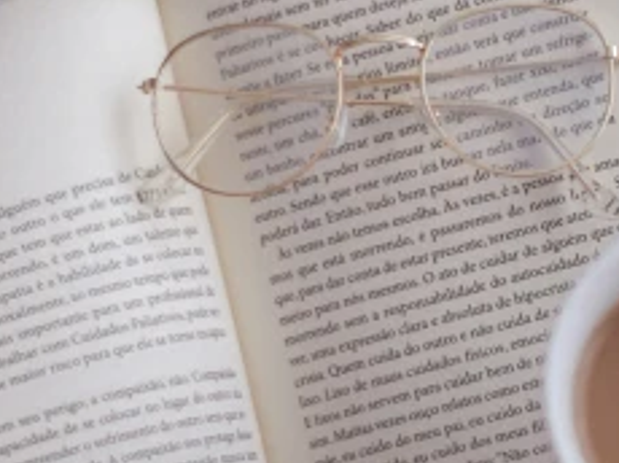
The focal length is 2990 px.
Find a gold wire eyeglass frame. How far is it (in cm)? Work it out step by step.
Position in the image: (391, 100)
Edges: (143, 95), (612, 95)
Size in the image = 612 - 143 = 469 px
Physical size ≈ 13.6 cm
Distance from the camera = focal length · physical size / size in the image = 2990 · 13.6 / 469 = 86.7 cm
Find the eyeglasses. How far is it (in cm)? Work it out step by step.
Position in the image: (450, 79)
Edges: (154, 106), (612, 84)
Size in the image = √((612 - 154)² + (106 - 84)²) = 459 px
Physical size ≈ 13.4 cm
Distance from the camera = focal length · physical size / size in the image = 2990 · 13.4 / 459 = 87.3 cm
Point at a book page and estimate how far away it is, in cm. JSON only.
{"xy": [448, 270], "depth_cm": 86.8}
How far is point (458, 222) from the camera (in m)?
0.87
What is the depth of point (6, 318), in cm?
85.6
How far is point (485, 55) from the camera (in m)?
0.87
